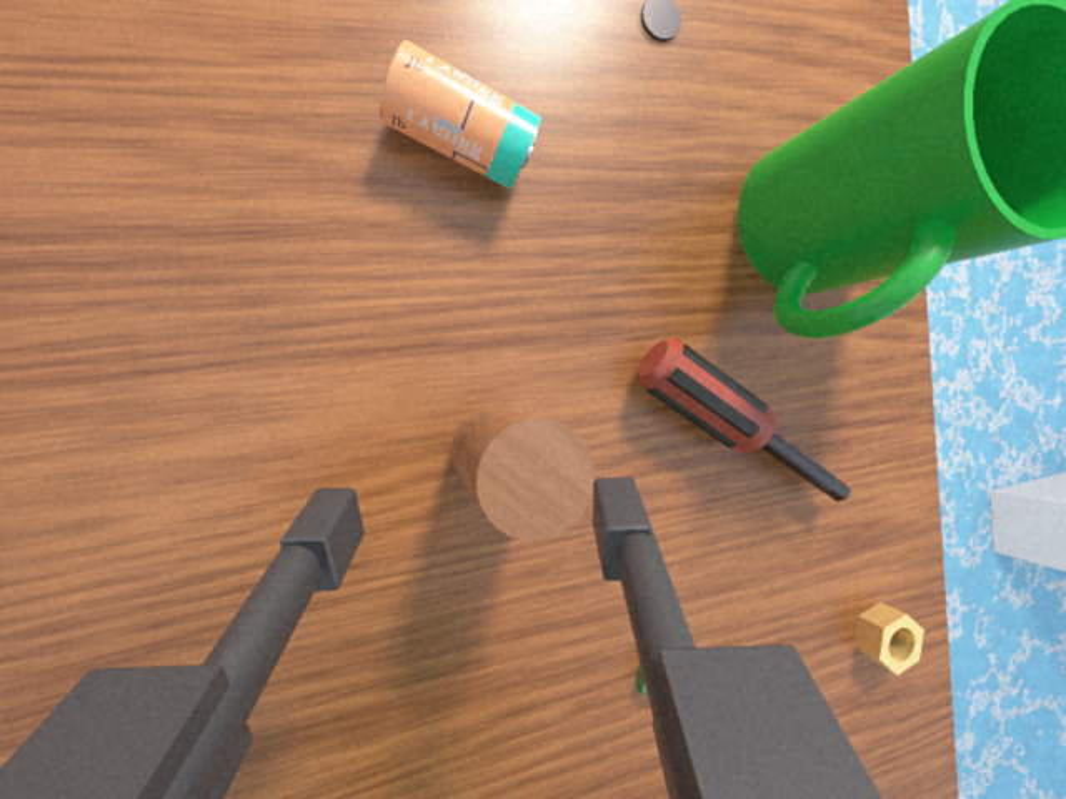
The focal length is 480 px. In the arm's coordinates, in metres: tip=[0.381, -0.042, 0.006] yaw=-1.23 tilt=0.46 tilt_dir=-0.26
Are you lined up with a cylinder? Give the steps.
Cylinder: pixel (523, 471)
Going straight down, the gripper lands at: (445, 456)
Gap right in the picture ≈ 0.015 m
Gap up in the picture ≈ 0.004 m
Picture right, in the arm's axes = (cos(yaw), sin(yaw)) = (cos(-1.23), sin(-1.23)) = (0.334, -0.942)
Picture up, in the arm's axes = (-sin(yaw), cos(yaw)) = (0.942, 0.334)
Move = gap right * picture right + gap up * picture up = 0.015 * (0.334, -0.942) + 0.004 * (0.942, 0.334) = (0.009, -0.013) m
Target = tip + move = (0.381, -0.042) + (0.009, -0.013) = (0.390, -0.055) m
Distance to move = sqrt(0.009^2 + (-0.013)^2) = 0.016 m
Lined up (within 0.02 m)? 0.016 < 0.02, so yes
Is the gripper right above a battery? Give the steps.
Battery: pixel (457, 115)
Going straight down, the gripper lands at: (445, 456)
Gap right in the picture ≈ 0.006 m
Gap up in the picture ≈ 0.117 m
Picture right, in the arm's axes = (cos(yaw), sin(yaw)) = (cos(-1.23), sin(-1.23)) = (0.334, -0.942)
Picture up, in the arm's axes = (-sin(yaw), cos(yaw)) = (0.942, 0.334)
Move = gap right * picture right + gap up * picture up = 0.006 * (0.334, -0.942) + 0.117 * (0.942, 0.334) = (0.112, 0.033) m
Target = tip + move = (0.381, -0.042) + (0.112, 0.033) = (0.493, -0.009) m
Distance to move = sqrt(0.112^2 + 0.033^2) = 0.117 m
Lined up (within 0.02 m)? 0.117 >= 0.02, so no
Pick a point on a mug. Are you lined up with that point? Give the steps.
Mug: pixel (916, 173)
Going straight down, the gripper lands at: (445, 456)
Gap right in the picture ≈ 0.137 m
Gap up in the picture ≈ 0.086 m
Picture right, in the arm's axes = (cos(yaw), sin(yaw)) = (cos(-1.23), sin(-1.23)) = (0.334, -0.942)
Picture up, in the arm's axes = (-sin(yaw), cos(yaw)) = (0.942, 0.334)
Move = gap right * picture right + gap up * picture up = 0.137 * (0.334, -0.942) + 0.086 * (0.942, 0.334) = (0.127, -0.100) m
Target = tip + move = (0.381, -0.042) + (0.127, -0.100) = (0.508, -0.142) m
Distance to move = sqrt(0.127^2 + (-0.100)^2) = 0.162 m
Lined up (within 0.02 m)? 0.162 >= 0.02, so no
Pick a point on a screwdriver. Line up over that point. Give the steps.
Screwdriver: pixel (727, 410)
Going straight down, the gripper lands at: (445, 456)
Gap right in the picture ≈ 0.108 m
Gap up in the picture ≈ 0.014 m
Picture right, in the arm's axes = (cos(yaw), sin(yaw)) = (cos(-1.23), sin(-1.23)) = (0.334, -0.942)
Picture up, in the arm's axes = (-sin(yaw), cos(yaw)) = (0.942, 0.334)
Move = gap right * picture right + gap up * picture up = 0.108 * (0.334, -0.942) + 0.014 * (0.942, 0.334) = (0.049, -0.097) m
Target = tip + move = (0.381, -0.042) + (0.049, -0.097) = (0.430, -0.139) m
Distance to move = sqrt(0.049^2 + (-0.097)^2) = 0.109 m
Lined up before the move (within 0.02 m)? 0.109 >= 0.02, so no
